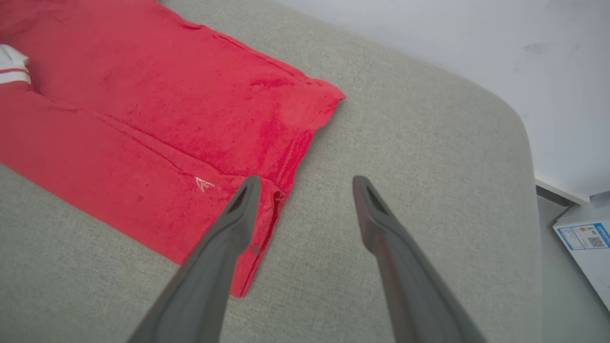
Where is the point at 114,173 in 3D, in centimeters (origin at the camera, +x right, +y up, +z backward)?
(-17.2, -0.5, -20.6)

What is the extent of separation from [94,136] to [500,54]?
0.644 meters

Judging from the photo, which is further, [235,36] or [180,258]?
[235,36]

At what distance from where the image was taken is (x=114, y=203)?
198mm

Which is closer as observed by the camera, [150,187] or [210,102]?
[150,187]

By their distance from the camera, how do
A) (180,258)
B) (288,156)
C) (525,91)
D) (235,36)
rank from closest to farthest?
1. (180,258)
2. (288,156)
3. (235,36)
4. (525,91)

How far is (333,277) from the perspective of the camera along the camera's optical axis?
0.673 feet

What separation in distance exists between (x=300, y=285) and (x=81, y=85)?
0.300 meters

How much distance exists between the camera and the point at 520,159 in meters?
0.308

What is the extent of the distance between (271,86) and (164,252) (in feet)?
0.649

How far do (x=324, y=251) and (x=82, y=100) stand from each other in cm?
28.4

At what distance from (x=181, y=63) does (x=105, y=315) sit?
254 mm

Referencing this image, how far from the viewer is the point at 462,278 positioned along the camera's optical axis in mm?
223

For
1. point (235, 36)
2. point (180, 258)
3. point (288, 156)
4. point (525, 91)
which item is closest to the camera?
point (180, 258)

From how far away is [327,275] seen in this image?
0.205 meters

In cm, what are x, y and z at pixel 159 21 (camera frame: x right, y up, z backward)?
(-18.4, 18.8, -29.0)

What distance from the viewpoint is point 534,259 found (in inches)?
9.88

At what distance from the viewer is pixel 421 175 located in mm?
259

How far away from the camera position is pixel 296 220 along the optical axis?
216 millimetres

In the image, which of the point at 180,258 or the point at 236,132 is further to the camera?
the point at 236,132

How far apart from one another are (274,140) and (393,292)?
0.192 meters

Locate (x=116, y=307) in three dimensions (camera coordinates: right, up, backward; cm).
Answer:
(-15.0, -11.2, -17.7)

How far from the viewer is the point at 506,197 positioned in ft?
0.899
